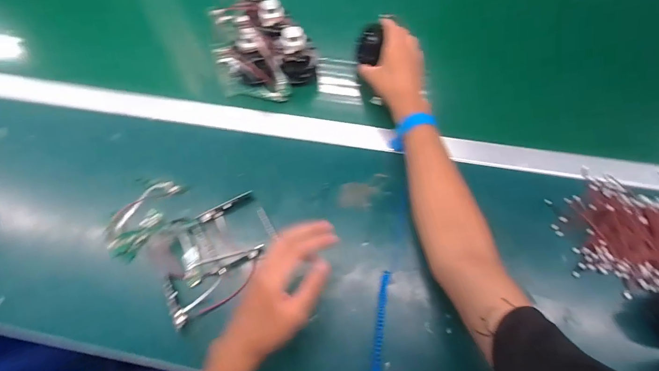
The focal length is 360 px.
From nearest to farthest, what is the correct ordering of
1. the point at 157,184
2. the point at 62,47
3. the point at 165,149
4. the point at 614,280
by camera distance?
1. the point at 614,280
2. the point at 157,184
3. the point at 165,149
4. the point at 62,47

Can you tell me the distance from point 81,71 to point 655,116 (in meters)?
1.746

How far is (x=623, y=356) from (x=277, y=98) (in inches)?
23.24

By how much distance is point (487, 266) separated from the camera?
1.284ft

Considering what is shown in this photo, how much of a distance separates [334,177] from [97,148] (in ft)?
1.334

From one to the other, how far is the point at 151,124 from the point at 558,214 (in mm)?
644

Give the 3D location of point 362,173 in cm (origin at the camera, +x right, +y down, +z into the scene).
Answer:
(5.0, -1.8, 53.7)

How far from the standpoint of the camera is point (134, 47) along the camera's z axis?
118.1 cm

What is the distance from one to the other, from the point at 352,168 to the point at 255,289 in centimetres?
24.8

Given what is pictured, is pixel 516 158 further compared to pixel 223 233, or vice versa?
pixel 516 158

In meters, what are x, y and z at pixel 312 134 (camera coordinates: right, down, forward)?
(-0.027, -0.082, 0.578)

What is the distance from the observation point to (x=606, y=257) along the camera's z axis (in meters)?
0.462

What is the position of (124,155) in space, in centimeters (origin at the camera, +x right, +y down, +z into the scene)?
(-34.4, -5.0, 60.7)

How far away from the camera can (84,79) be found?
1347 mm

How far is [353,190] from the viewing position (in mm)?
526

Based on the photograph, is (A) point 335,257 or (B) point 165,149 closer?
(A) point 335,257

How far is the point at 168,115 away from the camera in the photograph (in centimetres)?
61.8

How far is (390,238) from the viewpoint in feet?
1.626

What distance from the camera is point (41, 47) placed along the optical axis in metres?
1.320

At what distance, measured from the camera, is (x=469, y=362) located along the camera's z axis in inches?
16.85

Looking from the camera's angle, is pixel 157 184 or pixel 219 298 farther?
pixel 157 184

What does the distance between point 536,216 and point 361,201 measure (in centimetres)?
24.2

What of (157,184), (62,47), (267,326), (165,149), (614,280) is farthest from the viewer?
(62,47)
